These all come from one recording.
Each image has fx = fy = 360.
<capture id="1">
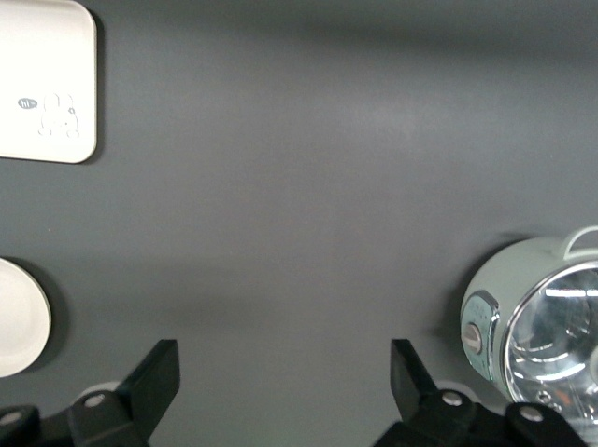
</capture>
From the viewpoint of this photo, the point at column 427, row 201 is 55.3 cm away.
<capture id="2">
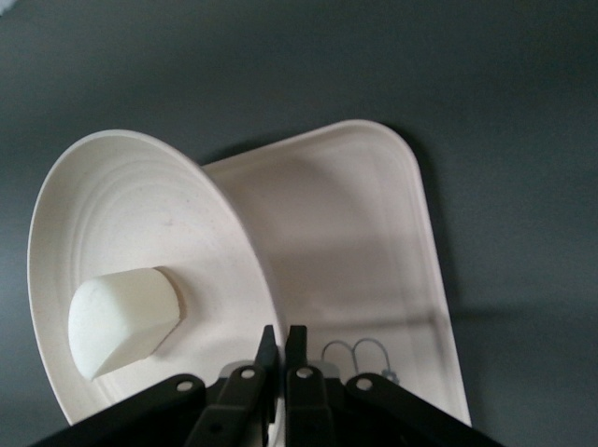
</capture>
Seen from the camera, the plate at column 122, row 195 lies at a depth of 20.8 cm.
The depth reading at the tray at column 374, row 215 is 20.5 cm.
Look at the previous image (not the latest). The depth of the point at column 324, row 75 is 52.5 cm.
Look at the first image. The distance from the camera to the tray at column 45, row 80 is 52.0 cm.
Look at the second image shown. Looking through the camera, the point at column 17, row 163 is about 33.5 cm away.
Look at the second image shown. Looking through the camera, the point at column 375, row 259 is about 20.8 cm away.
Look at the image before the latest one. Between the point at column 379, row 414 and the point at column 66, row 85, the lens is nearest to the point at column 66, row 85.
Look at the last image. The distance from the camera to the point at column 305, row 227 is 22.2 cm.
